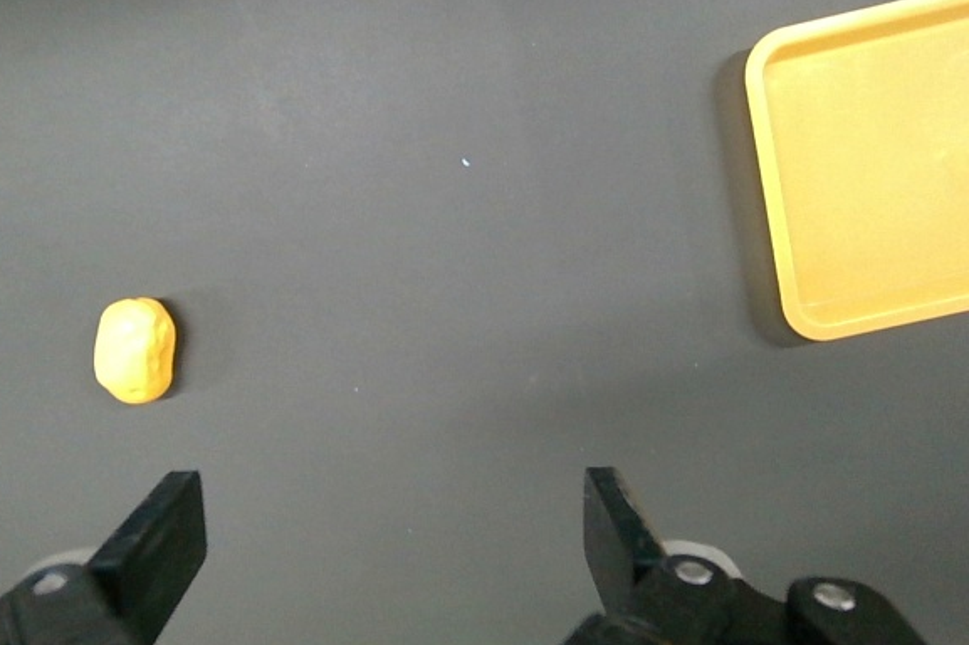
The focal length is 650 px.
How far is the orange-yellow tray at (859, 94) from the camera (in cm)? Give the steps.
True size ≈ 26.3 cm
Edges: (853, 12), (904, 322)
Size in pixels = √((904 − 853)² + (322 − 12)²) = 314 px
Depth = focal length × true size ÷ size in pixels = 650 × 26.3 ÷ 314 = 54.4 cm
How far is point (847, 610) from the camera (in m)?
0.093
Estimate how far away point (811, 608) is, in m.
0.095
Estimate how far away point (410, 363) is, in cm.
58.6
